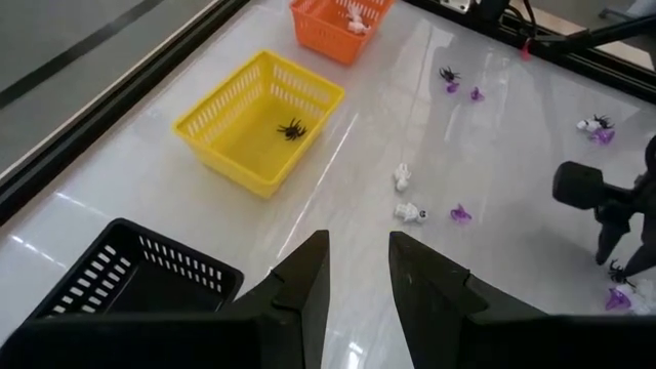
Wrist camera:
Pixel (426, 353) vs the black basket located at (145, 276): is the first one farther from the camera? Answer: Nope.
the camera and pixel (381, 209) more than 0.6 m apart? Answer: Nope.
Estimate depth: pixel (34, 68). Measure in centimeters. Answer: About 141.0 cm.
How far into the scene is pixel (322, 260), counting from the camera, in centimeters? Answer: About 8.2 cm.
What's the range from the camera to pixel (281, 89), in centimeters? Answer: About 40.2 cm.
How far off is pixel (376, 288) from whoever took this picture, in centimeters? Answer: About 31.9 cm.
